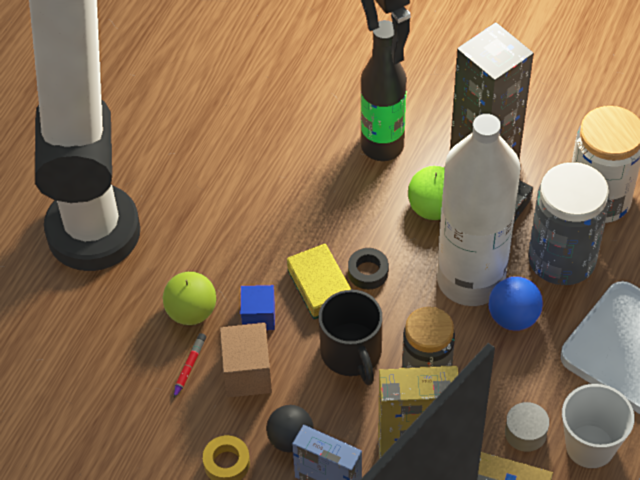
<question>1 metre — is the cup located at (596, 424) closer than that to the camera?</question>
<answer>No</answer>
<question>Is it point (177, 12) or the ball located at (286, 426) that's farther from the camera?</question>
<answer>Point (177, 12)</answer>
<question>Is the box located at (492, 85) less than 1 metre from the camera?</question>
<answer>No</answer>
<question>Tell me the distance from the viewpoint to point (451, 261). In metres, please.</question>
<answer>1.95 metres</answer>
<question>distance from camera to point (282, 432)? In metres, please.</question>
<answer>1.86 metres</answer>
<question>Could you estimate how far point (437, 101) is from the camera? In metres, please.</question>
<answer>2.21 metres</answer>
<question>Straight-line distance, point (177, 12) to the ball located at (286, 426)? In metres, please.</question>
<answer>0.74 metres</answer>
